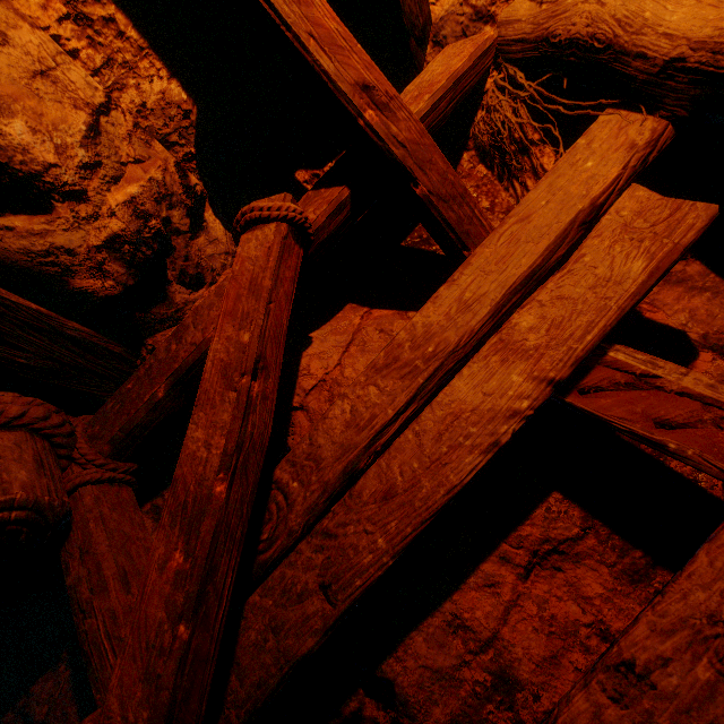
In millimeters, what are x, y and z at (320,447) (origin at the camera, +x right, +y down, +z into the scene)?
(-144, 297, 1260)

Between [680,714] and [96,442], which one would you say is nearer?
[680,714]

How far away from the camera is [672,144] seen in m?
1.44

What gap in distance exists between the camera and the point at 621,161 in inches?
48.8

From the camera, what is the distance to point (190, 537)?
0.93 m

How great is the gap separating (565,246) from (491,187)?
696 millimetres

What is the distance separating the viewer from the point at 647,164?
1243 mm

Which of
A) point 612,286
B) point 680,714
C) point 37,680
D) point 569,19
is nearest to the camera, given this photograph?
point 680,714

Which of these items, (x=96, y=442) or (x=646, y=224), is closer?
(x=646, y=224)

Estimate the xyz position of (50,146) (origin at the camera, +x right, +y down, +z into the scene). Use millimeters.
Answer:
(-1001, -692, 1162)

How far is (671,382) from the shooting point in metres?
1.02

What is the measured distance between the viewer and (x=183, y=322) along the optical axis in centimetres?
150

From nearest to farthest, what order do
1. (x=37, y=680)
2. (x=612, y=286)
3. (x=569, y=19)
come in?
(x=612, y=286), (x=569, y=19), (x=37, y=680)

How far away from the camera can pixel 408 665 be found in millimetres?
1242

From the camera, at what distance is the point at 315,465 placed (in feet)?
4.07

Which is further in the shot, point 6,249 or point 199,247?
point 199,247

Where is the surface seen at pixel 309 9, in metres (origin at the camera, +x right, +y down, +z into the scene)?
(-0.17, -1.13, 1.16)

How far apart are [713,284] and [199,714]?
7.18ft

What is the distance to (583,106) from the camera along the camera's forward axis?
4.94 feet

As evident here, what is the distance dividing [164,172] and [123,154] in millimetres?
177

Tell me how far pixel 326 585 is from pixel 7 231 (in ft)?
4.73

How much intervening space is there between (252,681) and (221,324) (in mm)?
1074

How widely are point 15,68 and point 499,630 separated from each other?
2289 millimetres
